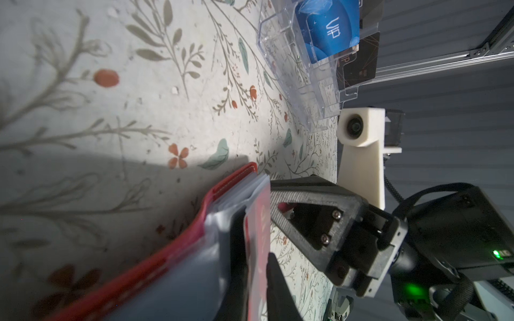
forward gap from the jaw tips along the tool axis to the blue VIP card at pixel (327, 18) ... 6.0 inches.
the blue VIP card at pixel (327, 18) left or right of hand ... Right.
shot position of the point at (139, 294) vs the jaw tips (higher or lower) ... Lower.
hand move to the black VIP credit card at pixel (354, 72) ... Right by 5.6 inches, then up by 3.0 inches, then forward by 9.0 inches.
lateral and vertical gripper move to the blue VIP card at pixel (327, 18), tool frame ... Right by 2.7 inches, then up by 4.9 inches.
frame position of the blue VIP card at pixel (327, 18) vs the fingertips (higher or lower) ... Higher.
